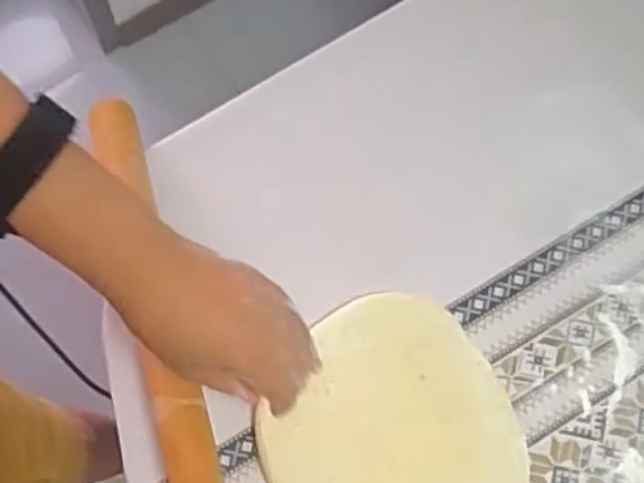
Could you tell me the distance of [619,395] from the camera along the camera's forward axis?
52.3 cm

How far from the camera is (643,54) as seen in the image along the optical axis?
2.014 feet

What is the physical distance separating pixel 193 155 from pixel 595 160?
1.020 feet

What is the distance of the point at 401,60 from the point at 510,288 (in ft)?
0.66

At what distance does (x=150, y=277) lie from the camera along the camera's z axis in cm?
36.3

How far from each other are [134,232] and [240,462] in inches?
8.28

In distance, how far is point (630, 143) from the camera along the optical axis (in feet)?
1.97

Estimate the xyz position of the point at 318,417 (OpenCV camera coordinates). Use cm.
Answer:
(-0.3, 12.3, 50.7)

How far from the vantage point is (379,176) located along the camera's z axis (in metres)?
0.61

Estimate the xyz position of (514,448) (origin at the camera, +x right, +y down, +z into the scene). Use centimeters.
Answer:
(13.0, 14.0, 49.1)

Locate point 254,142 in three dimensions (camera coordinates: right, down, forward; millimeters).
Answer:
(-53, -74, 601)

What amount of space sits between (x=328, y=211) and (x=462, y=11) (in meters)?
0.19

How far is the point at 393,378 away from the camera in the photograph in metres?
0.51

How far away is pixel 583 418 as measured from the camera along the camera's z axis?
0.52 metres

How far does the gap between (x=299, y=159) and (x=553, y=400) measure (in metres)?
0.27

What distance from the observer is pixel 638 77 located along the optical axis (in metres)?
0.61

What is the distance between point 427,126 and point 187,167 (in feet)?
0.63

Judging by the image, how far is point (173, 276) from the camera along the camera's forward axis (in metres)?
0.37
